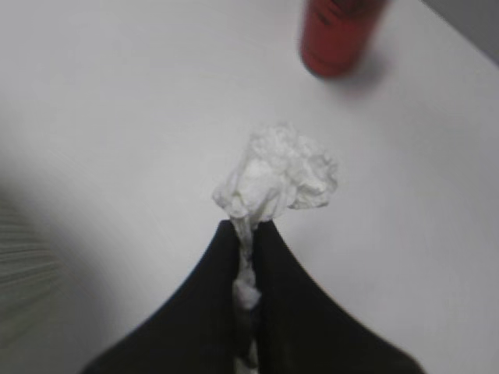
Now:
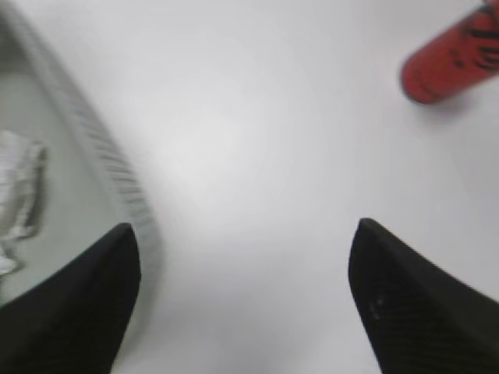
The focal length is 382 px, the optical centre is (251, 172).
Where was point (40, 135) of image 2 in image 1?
out of view
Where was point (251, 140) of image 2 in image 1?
[153, 147]
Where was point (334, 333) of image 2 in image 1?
hidden
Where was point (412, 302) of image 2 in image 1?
on the gripper
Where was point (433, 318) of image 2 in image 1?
on the gripper
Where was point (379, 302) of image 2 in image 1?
on the gripper
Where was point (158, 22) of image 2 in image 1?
[37, 53]
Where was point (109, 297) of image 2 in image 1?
on the gripper
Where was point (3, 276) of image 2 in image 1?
out of view
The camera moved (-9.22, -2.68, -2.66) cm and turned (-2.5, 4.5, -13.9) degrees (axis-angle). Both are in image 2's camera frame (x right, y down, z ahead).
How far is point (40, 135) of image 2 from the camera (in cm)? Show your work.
In image 1: out of view, so can't triangulate
Estimated depth: about 29.8 cm
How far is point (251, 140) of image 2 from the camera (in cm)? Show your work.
In image 1: (153, 147)
Lens distortion: small
Without the rotation = (153, 147) rotated by (2.5, -4.5, 13.9) degrees = (131, 102)
Disparity in x = 131 - 251 = -120 px
Pixels from centre = 131 - 251 = -120 px
Depth = (focal length * move right - pixels from centre * move ahead) / disparity = (382 * (-9.22) - (-120) * (-2.66)) / (-120) = (-3522.04 - 319.2) / (-120) = -3841.24 / (-120) = 32.0 cm
